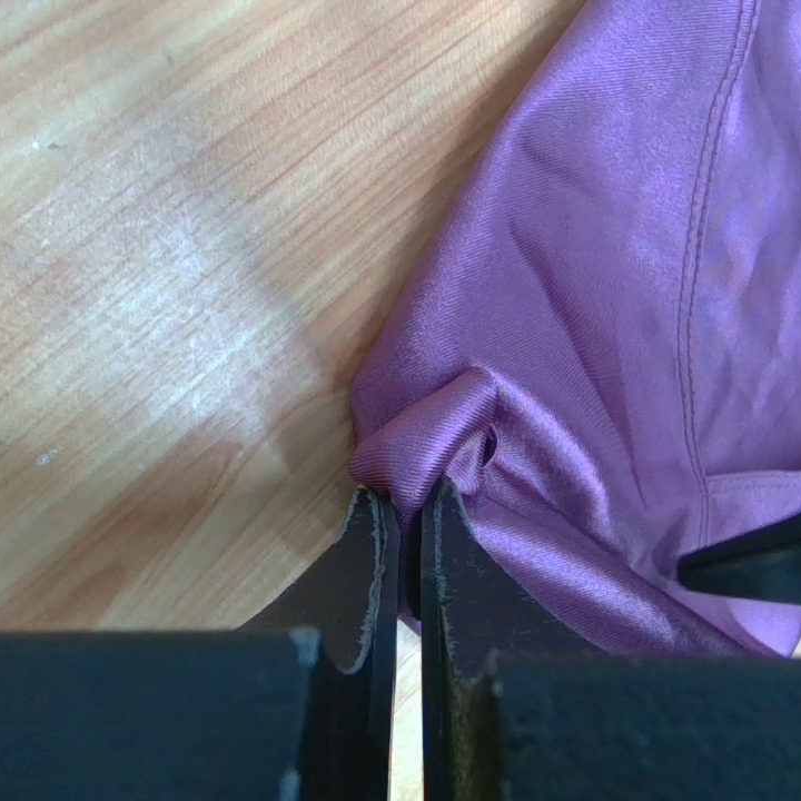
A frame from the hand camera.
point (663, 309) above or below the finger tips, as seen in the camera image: Above.
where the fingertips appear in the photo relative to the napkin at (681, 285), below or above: Below.
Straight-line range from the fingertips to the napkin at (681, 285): 11 centimeters.
